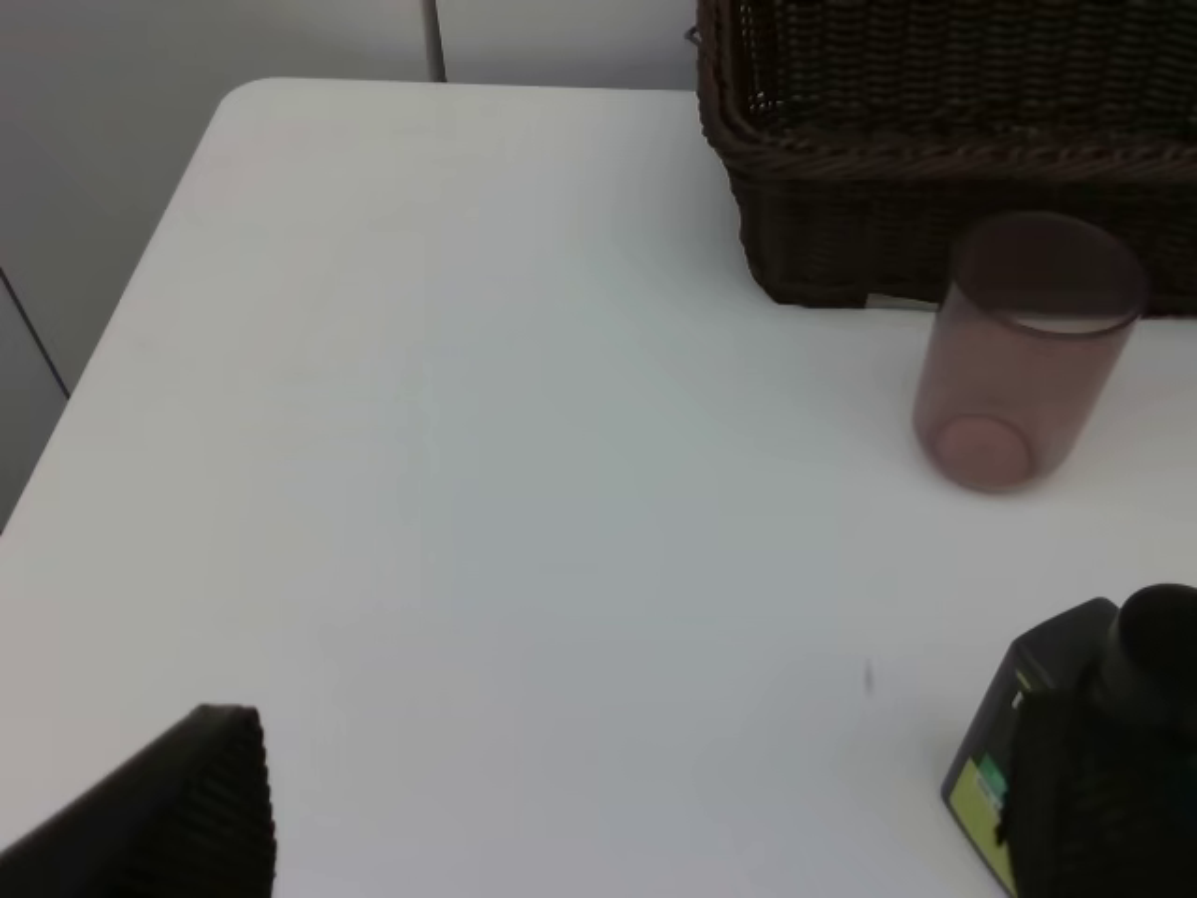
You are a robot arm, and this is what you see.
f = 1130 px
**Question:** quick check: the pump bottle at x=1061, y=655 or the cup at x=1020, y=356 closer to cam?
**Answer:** pump bottle

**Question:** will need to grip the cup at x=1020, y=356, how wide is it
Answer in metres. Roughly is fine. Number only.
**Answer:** 0.06

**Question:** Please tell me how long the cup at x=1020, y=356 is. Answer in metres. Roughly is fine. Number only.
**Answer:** 0.11

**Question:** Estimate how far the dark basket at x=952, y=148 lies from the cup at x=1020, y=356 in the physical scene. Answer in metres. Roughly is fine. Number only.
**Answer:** 0.10

